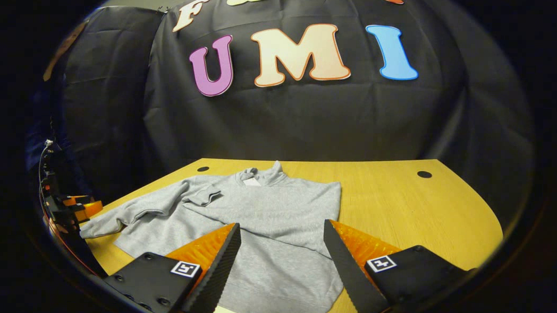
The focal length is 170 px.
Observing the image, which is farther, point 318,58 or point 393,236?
point 318,58

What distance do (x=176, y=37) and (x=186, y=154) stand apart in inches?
31.90

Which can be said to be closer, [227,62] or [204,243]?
[204,243]

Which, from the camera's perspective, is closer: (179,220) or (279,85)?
(179,220)

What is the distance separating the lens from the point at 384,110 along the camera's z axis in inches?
20.87

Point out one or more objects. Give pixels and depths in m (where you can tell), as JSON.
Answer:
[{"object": "sleeve", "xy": [114, 220]}, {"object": "wooden desk", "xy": [418, 204], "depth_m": 0.302}, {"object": "grey garment", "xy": [269, 220], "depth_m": 0.339}]

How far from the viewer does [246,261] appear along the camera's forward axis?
23.7cm

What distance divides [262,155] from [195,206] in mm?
416

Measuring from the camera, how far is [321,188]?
1.454ft

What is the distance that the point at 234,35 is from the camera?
55.5 centimetres

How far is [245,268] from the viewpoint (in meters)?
0.221

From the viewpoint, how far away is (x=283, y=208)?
15.10 inches

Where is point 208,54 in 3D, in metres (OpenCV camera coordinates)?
(-0.336, -0.541, 0.620)

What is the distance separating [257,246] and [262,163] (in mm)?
481

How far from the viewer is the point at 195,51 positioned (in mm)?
625

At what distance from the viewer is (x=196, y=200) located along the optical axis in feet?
1.368

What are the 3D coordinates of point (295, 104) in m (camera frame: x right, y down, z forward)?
(0.063, -0.224, 0.618)

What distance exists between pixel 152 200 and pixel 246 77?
0.621 m
